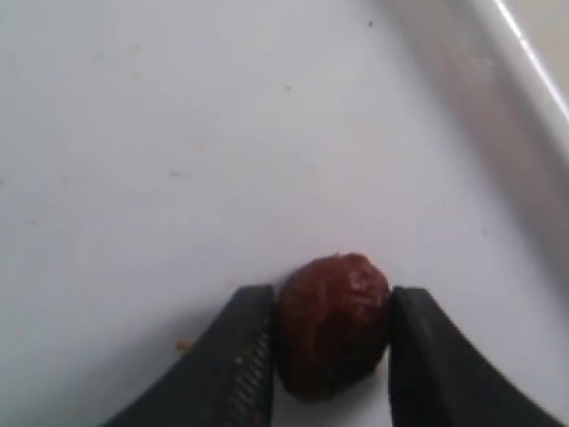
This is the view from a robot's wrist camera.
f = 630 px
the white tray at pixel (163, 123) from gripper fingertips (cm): 5.3
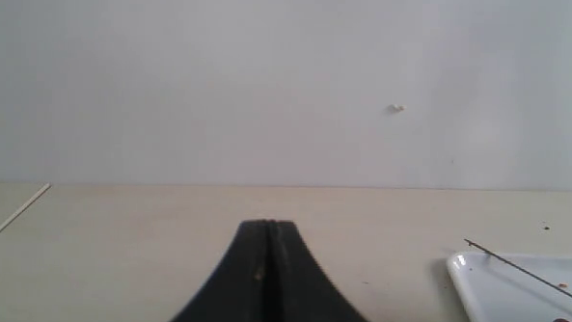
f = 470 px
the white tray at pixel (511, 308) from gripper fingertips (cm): 43.0
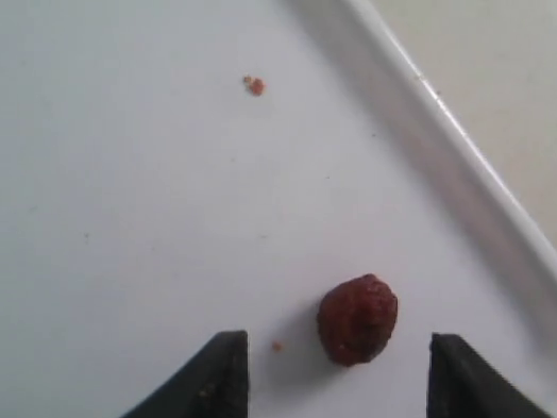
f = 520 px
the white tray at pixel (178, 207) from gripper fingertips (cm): 7.5
